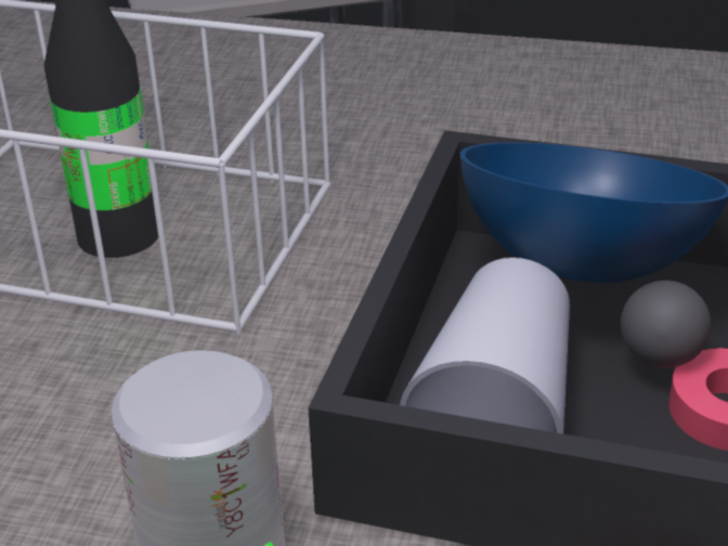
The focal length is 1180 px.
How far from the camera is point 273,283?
81.0cm

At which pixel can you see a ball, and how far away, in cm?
[665, 324], 66.3 cm

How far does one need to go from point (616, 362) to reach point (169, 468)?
31.5 cm

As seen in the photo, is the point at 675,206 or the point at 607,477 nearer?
the point at 607,477

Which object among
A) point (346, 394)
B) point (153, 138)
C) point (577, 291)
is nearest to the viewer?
point (346, 394)

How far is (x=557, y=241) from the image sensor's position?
65.8 centimetres

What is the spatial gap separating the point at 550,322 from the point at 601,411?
77 millimetres

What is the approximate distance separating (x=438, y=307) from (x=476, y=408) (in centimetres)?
11.4

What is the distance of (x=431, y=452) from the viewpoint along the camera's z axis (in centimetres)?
58.1

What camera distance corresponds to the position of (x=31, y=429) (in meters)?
0.694

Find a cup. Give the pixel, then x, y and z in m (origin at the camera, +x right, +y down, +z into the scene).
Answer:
(504,338), at (0.073, 0.034, 0.612)

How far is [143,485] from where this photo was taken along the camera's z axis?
0.539 meters

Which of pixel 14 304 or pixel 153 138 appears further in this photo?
pixel 153 138

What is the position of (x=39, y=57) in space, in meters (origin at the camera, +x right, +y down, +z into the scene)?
(-0.306, -0.203, 1.119)

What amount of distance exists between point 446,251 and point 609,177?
12.3 cm

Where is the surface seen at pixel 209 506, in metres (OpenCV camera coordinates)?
(-0.070, 0.106, 0.539)

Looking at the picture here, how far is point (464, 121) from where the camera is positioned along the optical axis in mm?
997

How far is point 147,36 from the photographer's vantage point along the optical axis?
88.0 cm

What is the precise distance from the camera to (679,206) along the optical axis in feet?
2.109
